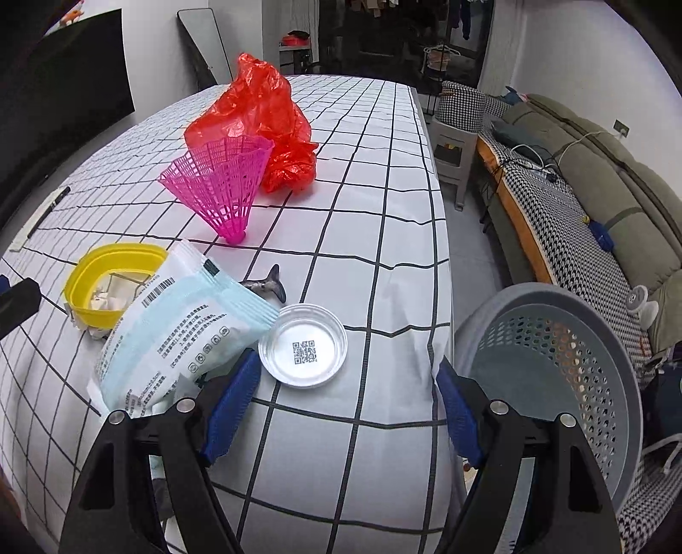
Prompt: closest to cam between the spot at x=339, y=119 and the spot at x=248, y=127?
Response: The spot at x=248, y=127

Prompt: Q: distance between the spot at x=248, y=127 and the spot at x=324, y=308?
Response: 14.8 cm

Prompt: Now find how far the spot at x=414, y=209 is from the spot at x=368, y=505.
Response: 19.6 cm

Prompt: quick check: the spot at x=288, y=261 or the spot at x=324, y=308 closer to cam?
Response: The spot at x=324, y=308

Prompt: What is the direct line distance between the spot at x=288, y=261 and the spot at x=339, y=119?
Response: 30.1 cm

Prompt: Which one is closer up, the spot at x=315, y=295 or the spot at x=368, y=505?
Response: The spot at x=368, y=505

